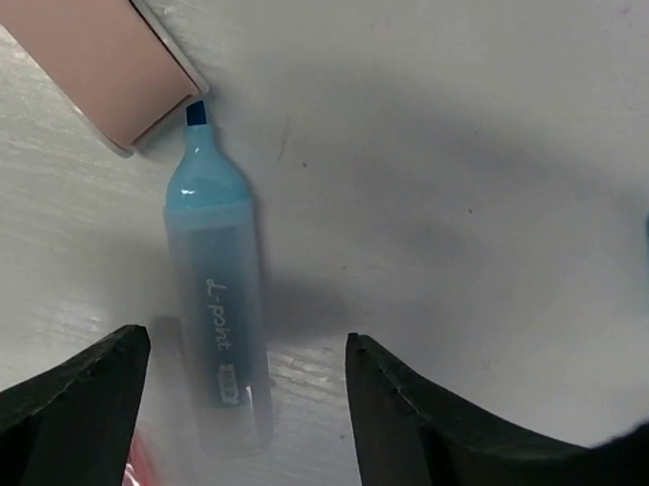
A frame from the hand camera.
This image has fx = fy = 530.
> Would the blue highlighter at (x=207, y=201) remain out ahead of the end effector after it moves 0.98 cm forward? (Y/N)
Y
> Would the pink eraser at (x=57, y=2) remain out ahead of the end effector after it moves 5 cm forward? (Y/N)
N
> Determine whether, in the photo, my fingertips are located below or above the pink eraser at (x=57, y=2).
below
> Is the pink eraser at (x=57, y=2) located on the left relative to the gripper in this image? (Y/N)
Y
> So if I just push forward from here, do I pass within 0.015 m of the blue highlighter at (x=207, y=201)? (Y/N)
N
